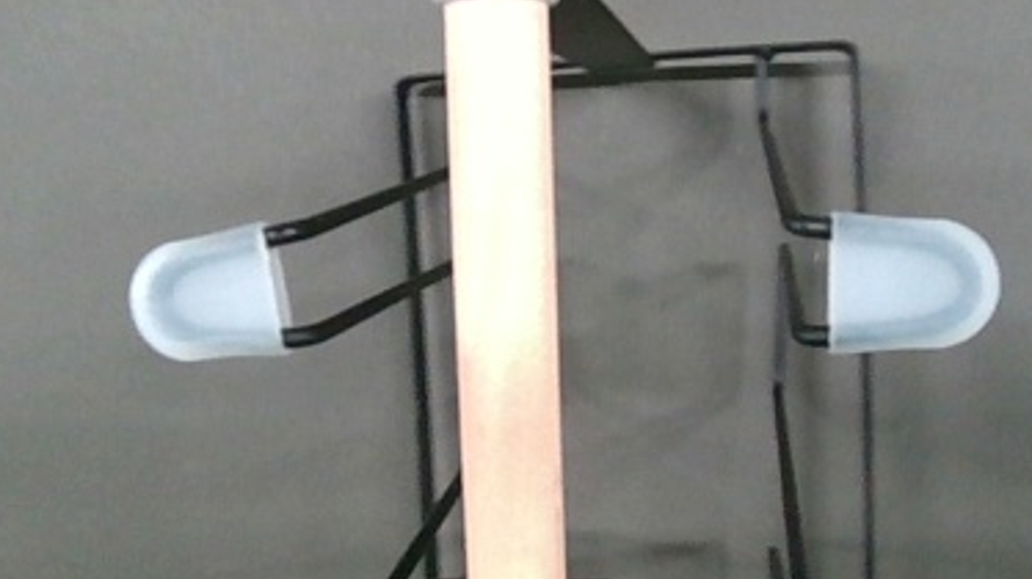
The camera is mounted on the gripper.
Could you estimate how far the pale pegs located at (906,282) is from the camera? No need to be exact.
15 cm
Give the depth of the wooden rod located at (503,359) relative to the camera. No need to be exact.
14 cm
1 cm of clearance, enough for the pale pegs located at (906,282)? Write 1 for yes and 0 for no.
0
